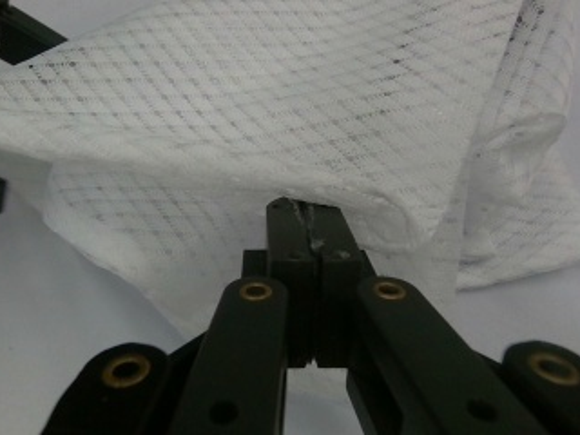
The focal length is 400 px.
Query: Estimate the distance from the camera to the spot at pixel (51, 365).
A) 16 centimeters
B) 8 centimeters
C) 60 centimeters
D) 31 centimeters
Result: A
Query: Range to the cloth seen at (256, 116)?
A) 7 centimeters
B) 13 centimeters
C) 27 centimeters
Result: B
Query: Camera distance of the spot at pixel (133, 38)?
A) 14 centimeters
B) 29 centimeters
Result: A
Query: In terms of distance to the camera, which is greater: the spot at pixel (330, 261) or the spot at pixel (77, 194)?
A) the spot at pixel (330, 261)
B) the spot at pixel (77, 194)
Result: B
